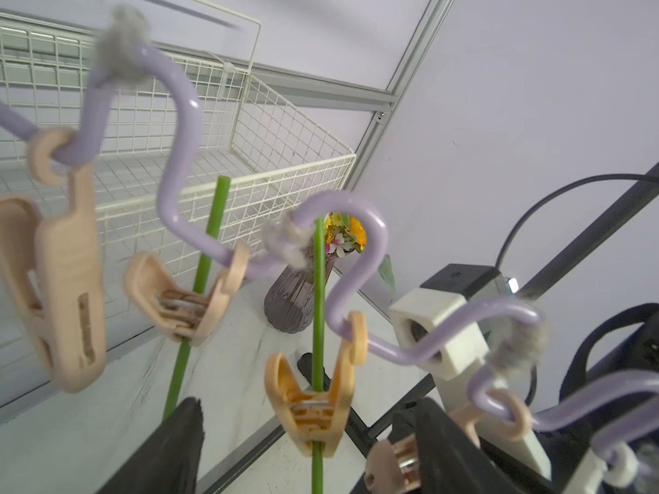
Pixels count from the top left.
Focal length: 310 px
the sunflower bouquet seen at x=344, y=230 lateral position vs fingertips	48 millimetres to the right
end effector to the sunflower bouquet seen at x=344, y=230 axial	353 millimetres
